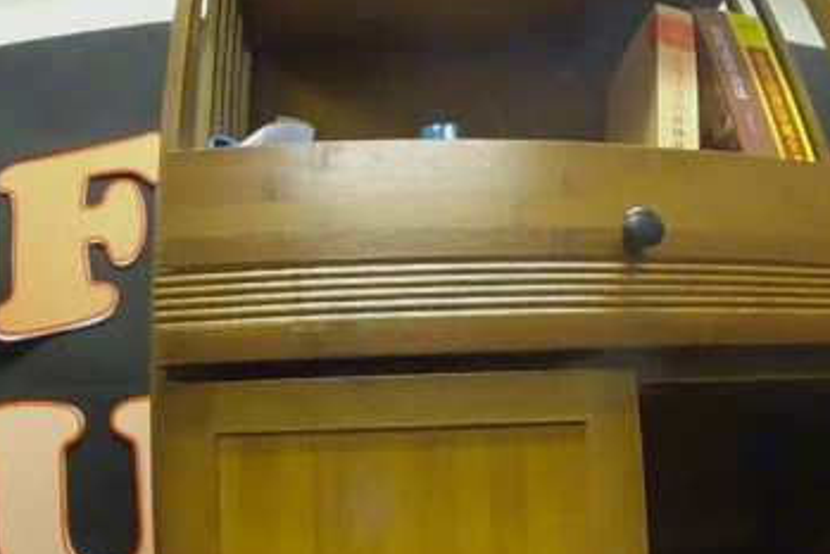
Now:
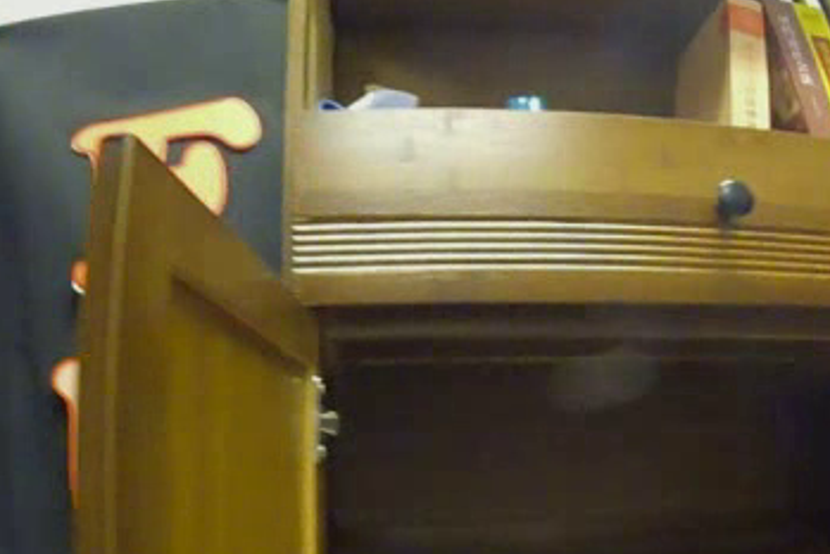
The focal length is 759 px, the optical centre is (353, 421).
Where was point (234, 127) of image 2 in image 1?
[151, 163]
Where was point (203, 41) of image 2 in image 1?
[132, 74]
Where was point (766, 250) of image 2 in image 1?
[681, 284]
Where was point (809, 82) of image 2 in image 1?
[744, 96]
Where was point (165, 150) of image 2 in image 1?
[85, 189]
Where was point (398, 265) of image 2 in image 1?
[266, 316]
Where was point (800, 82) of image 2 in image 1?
[733, 96]
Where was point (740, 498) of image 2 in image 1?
[679, 538]
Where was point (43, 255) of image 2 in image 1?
out of view
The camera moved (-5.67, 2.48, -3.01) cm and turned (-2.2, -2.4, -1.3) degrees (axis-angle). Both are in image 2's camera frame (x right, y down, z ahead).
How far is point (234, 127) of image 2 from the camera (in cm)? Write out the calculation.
Same point in image 1: (151, 163)
Lens distortion: too large to triangulate
Estimated depth: about 103.5 cm
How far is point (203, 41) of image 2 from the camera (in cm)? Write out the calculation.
Same point in image 1: (132, 74)
Lens distortion: too large to triangulate
Estimated depth: about 106.6 cm
